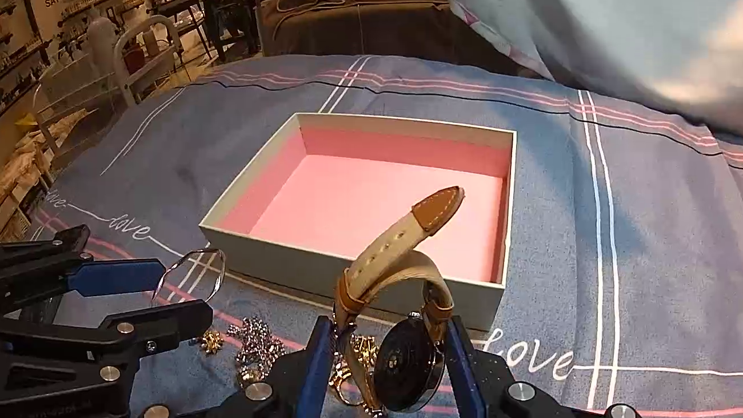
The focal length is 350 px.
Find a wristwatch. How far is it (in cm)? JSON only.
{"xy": [405, 377], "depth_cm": 12.4}
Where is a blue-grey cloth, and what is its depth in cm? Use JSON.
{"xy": [666, 289], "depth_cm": 20.8}
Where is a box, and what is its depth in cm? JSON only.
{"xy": [332, 180], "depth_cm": 30.9}
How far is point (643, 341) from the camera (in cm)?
18.7
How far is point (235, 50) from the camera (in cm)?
290.3
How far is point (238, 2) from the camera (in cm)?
250.3
